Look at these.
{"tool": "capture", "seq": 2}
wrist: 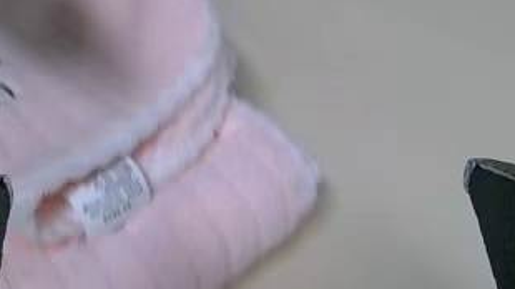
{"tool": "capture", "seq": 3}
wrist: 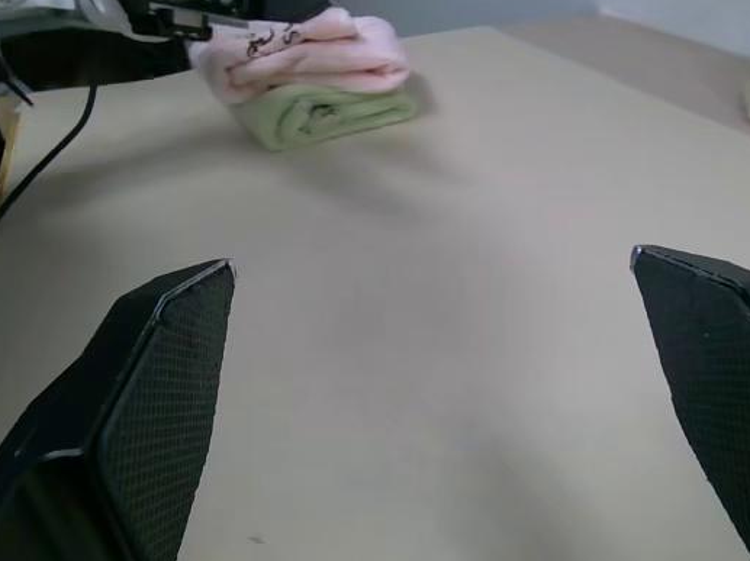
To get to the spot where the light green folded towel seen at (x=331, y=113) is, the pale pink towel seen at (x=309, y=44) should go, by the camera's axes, 0.017 m to the right, 0.055 m down and 0.016 m forward.
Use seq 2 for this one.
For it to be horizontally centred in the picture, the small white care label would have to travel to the right.
